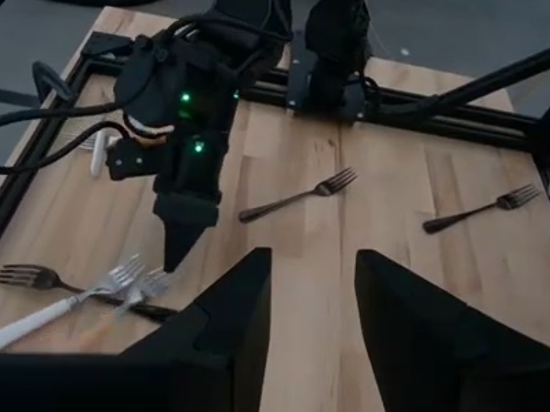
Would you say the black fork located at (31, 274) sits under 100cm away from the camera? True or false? True
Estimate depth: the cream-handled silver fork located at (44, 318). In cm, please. Approximately 45.2cm
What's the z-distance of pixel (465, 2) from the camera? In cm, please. Approximately 286.6cm
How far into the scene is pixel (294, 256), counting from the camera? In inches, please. Approximately 21.5in
